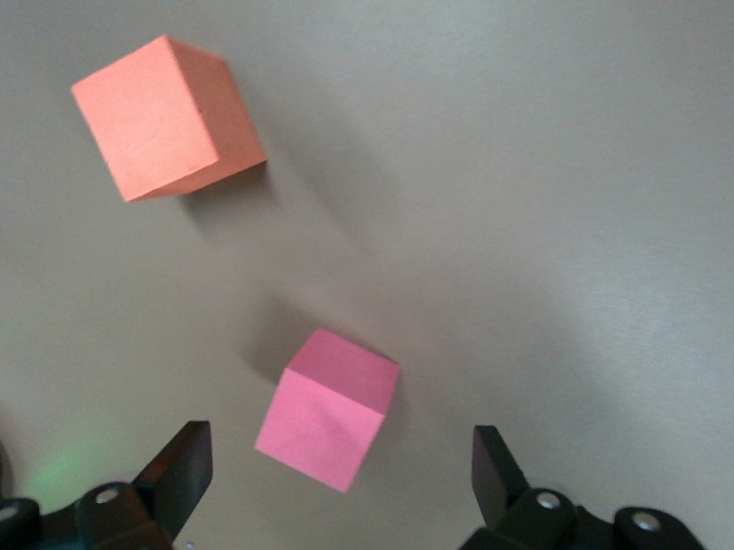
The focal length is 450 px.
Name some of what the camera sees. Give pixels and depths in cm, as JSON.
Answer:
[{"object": "loose red block", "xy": [328, 407], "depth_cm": 24.3}]

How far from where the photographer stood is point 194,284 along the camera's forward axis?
0.302m

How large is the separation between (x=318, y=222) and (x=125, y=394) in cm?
21.1

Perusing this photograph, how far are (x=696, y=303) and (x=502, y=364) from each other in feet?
0.369

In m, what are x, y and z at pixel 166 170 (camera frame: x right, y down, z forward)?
(-0.101, -0.054, 0.219)

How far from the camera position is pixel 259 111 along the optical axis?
0.261 meters

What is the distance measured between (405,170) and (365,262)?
0.061m

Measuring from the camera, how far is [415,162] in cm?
25.3

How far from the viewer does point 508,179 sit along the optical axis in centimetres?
24.7

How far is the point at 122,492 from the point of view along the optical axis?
0.106 m

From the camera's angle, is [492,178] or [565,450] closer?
[492,178]

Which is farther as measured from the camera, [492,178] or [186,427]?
[492,178]

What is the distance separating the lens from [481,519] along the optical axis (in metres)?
0.314

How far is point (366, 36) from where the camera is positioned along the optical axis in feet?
0.783

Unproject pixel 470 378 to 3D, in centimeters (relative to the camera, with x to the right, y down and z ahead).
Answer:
(6.4, 6.3, 28.4)

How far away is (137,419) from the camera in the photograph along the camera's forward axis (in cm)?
34.6

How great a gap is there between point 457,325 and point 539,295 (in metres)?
0.052
